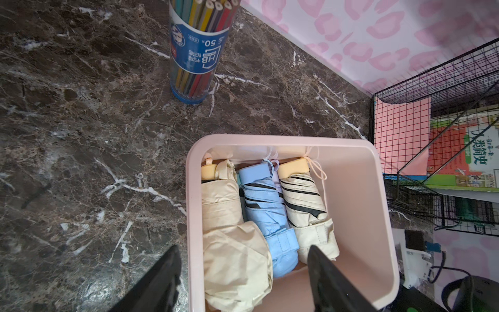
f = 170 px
Looking down the gripper's axis, the fingertips are behind the striped cream umbrella at (305, 199) by 159 mm.
Right now, the blue umbrella at (267, 207) is 170 mm from the gripper tips.
Lining my fingers up with the striped cream umbrella at (305, 199) takes a sideways move of 99 mm right.
